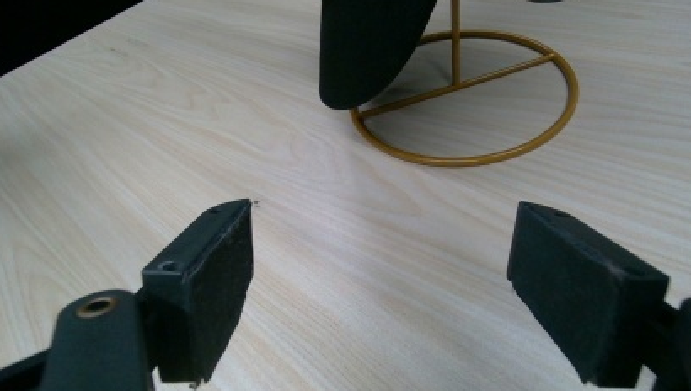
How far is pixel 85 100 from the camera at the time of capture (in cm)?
39.0

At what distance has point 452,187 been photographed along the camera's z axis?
0.215 metres

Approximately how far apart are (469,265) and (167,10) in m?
0.549

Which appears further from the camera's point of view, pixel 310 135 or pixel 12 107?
pixel 12 107

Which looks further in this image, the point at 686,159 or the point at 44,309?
the point at 44,309

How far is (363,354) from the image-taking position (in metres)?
0.166

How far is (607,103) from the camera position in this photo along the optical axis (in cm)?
23.2

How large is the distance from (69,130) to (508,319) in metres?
0.410

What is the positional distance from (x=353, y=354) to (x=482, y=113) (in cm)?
17.7

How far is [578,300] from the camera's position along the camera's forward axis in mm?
74

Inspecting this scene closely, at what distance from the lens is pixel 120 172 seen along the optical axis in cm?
29.3

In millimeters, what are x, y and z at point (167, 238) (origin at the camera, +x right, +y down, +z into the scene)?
(-115, 28, 237)

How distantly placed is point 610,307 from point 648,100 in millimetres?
229

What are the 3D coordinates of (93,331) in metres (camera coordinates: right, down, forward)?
(-0.037, 0.020, 0.053)

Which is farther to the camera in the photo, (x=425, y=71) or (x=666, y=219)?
(x=425, y=71)

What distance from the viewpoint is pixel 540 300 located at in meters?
0.086

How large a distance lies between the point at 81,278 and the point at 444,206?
8.97 inches

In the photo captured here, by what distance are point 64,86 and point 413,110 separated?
41.2cm

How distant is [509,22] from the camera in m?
0.315

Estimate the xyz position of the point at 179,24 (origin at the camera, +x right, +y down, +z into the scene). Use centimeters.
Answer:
(-21.6, -22.3, 47.2)

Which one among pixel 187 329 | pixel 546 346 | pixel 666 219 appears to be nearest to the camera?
pixel 187 329

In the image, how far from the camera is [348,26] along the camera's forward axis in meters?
0.167

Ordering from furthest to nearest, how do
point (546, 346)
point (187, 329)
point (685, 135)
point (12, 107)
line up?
point (12, 107), point (685, 135), point (546, 346), point (187, 329)
